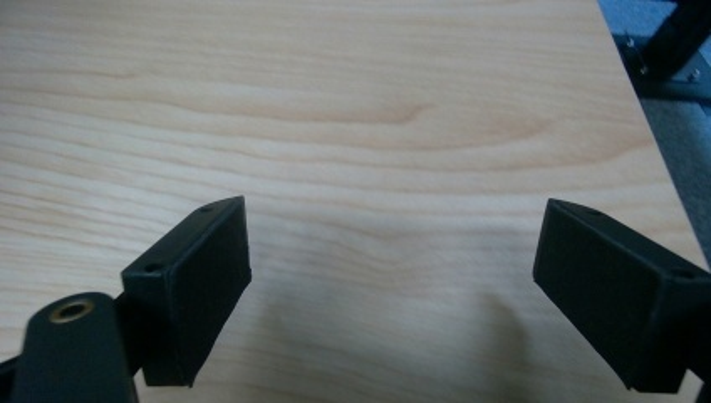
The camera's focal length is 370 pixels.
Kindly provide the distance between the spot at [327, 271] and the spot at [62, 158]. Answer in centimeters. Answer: 11.6 cm
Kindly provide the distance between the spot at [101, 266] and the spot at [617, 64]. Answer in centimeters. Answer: 23.7 cm
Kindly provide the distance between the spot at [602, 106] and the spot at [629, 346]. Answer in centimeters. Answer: 13.2 cm
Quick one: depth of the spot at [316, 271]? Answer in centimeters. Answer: 11.9 cm
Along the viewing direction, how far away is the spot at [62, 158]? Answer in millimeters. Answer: 142 mm
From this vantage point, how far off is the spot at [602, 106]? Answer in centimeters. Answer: 16.1 cm
